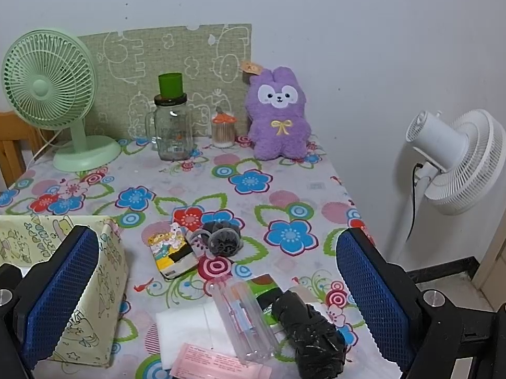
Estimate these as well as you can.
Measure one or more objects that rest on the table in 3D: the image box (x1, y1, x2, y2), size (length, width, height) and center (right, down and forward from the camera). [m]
white tissue: [155, 299, 236, 370]; [0.073, 0.062, 0.026]; [-0.060, 0.161, 0.316] m
small yellow box: [148, 227, 198, 280]; [0.068, 0.048, 0.035]; [-0.109, 0.090, 0.420] m

